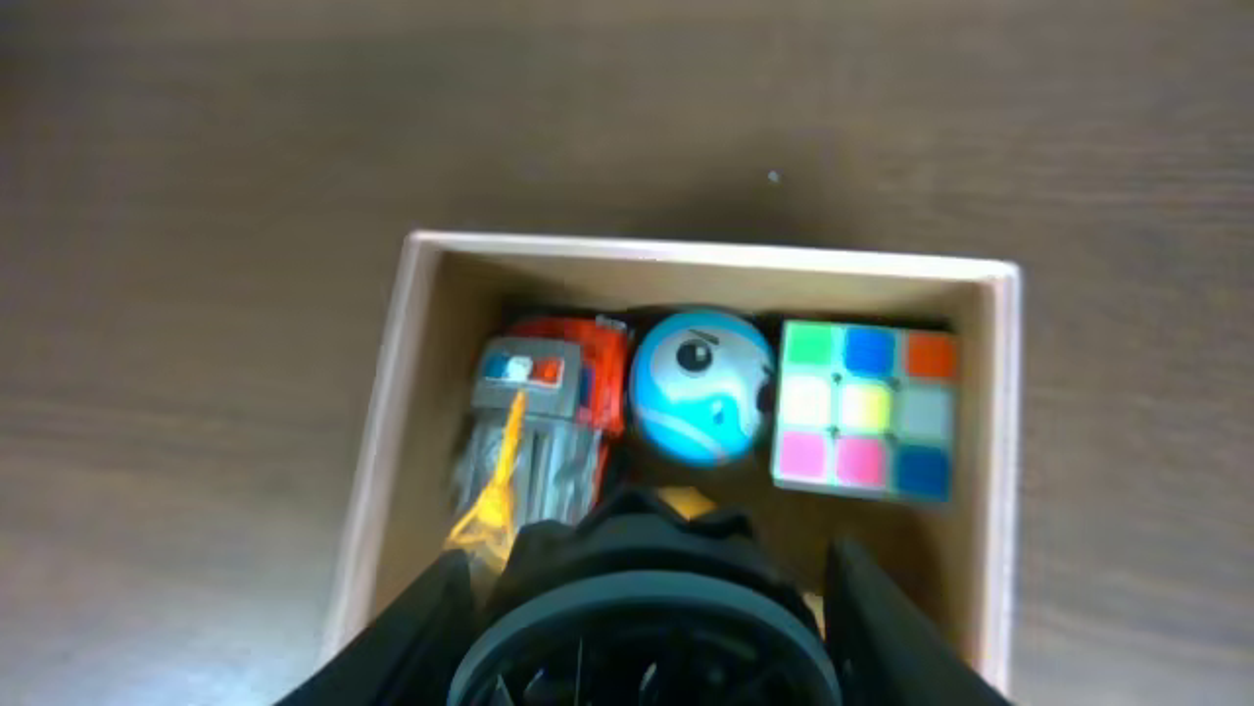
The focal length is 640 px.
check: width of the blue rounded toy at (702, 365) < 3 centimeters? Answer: no
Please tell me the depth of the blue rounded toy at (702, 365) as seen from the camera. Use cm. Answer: 22.9
